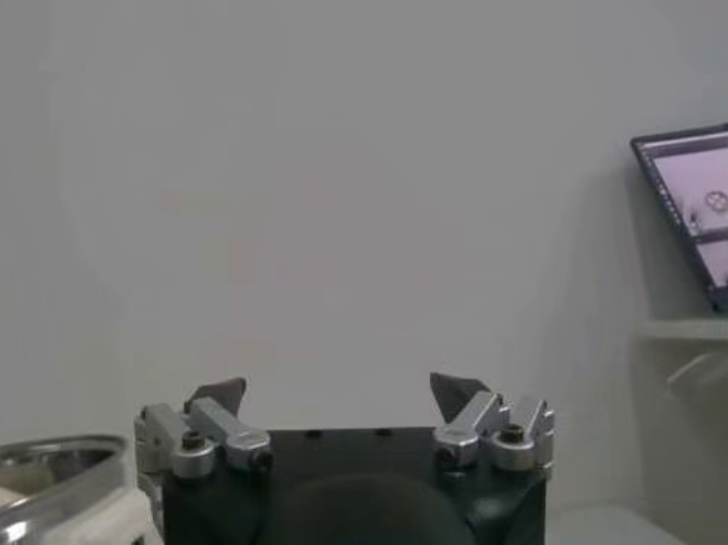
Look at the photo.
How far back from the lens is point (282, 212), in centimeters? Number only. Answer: 63.7
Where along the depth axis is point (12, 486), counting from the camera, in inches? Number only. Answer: 16.0
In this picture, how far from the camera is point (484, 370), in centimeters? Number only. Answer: 65.0
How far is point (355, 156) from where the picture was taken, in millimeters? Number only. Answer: 651
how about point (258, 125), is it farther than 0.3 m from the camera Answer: yes
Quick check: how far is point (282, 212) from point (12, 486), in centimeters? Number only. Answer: 41.1
